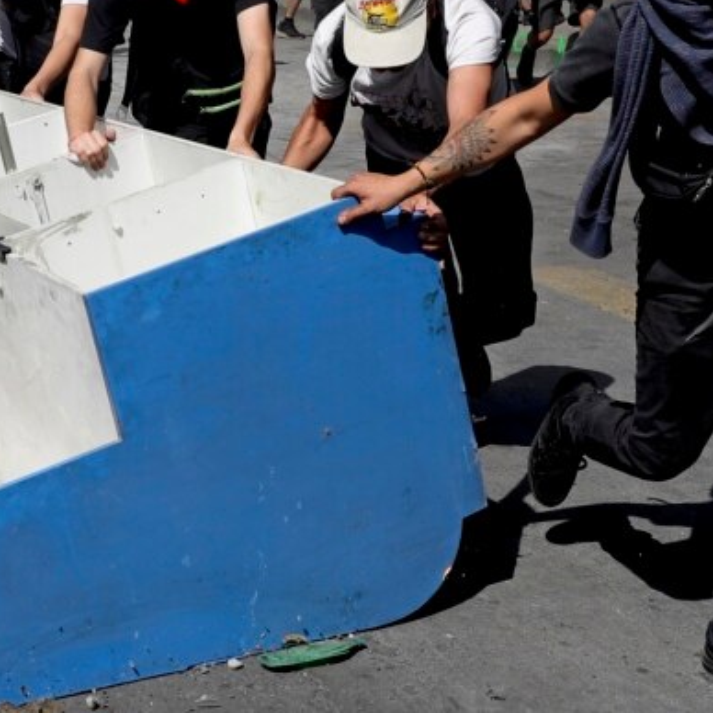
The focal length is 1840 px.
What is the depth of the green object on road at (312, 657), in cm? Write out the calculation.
Edge pixels: (259, 662), (367, 644)
Actual size ≈ 25.1 cm
Size in the image = √((367 − 259)² + (662 − 644)²) = 109 px
Distance from the camera = focal length × actual size / size in the image = 1840 × 25.1 / 109 = 423.7 cm
